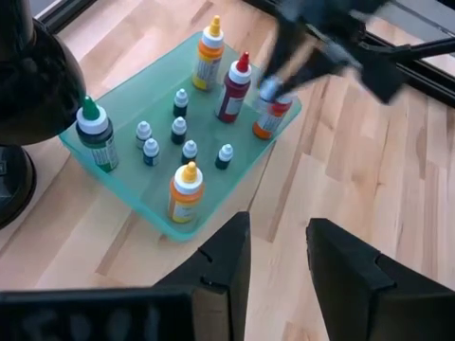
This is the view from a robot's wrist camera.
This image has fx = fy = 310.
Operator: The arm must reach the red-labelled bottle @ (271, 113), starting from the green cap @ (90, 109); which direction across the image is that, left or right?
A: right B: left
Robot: A
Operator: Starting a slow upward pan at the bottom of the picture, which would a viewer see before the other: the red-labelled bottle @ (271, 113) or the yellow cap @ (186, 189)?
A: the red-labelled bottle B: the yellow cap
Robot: B
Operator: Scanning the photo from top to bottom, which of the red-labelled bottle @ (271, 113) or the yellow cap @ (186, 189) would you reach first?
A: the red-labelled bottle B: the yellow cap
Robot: A
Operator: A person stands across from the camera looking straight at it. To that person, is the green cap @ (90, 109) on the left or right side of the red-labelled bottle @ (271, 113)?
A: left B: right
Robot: B
